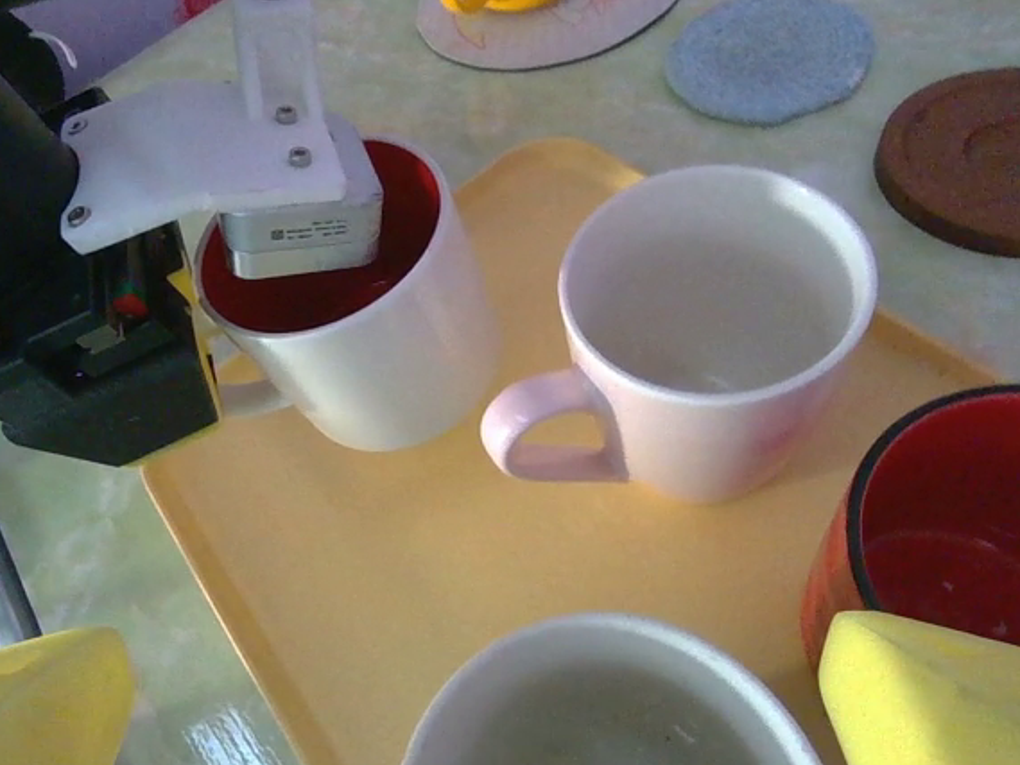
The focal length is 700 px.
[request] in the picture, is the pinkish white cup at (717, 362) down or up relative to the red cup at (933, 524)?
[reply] up
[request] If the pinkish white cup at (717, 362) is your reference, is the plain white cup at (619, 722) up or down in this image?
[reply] down
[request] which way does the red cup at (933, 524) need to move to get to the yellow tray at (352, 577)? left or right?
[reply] left
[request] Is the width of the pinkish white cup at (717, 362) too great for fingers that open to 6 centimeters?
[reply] yes
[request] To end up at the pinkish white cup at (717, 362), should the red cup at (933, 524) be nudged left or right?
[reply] left
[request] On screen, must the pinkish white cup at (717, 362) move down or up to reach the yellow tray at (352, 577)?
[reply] down
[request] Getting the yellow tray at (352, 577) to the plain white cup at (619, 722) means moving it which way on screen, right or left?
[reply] right
